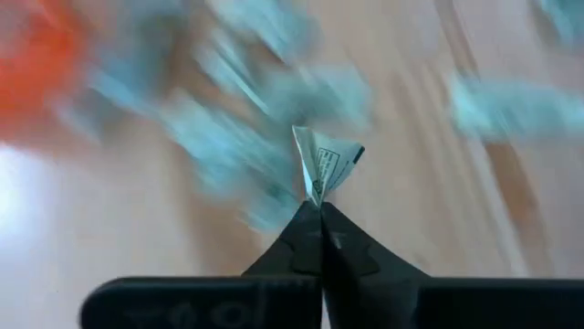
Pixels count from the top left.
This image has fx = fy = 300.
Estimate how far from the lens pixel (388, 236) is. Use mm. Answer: It's roughly 159 mm from the lens.
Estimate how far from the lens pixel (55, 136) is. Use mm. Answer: It's roughly 184 mm from the lens.
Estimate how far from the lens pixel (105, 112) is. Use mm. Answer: It's roughly 183 mm from the lens.
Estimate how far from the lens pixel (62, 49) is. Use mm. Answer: It's roughly 191 mm from the lens.
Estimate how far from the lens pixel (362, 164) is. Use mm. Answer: It's roughly 165 mm from the lens.
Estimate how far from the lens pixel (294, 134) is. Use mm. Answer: It's roughly 166 mm from the lens.
